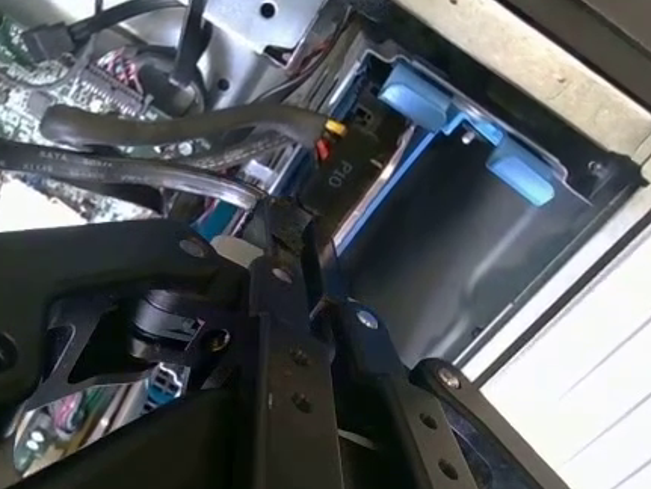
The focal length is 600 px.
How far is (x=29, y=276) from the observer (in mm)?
80

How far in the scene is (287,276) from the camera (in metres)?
0.118

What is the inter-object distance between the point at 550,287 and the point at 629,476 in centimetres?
31.0

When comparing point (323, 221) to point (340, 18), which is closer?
point (323, 221)

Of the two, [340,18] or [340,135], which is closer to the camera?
[340,135]

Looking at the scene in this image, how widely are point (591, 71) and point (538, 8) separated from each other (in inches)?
0.69

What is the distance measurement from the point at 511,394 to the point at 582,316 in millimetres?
64

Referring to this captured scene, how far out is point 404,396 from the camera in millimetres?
95

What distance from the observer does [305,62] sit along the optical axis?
0.662ft

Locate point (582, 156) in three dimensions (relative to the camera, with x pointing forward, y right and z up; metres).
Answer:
(0.146, 0.060, 0.021)

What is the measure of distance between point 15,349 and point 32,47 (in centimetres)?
21.6

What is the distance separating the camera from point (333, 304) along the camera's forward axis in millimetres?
121

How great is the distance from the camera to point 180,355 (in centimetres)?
10.6

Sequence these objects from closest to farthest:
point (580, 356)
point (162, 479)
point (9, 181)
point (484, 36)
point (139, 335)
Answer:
1. point (162, 479)
2. point (139, 335)
3. point (484, 36)
4. point (9, 181)
5. point (580, 356)

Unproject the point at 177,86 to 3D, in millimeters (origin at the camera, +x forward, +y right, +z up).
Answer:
(283, -71, 76)

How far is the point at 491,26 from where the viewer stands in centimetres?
12.4

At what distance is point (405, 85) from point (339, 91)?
16mm

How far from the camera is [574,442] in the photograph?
38.3 centimetres

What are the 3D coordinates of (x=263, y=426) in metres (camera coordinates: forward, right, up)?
(0.075, -0.008, -0.023)

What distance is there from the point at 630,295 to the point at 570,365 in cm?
5.3

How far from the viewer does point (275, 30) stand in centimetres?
19.2

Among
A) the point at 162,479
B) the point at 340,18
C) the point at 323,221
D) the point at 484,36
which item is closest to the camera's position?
the point at 162,479

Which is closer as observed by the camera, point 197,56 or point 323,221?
point 323,221
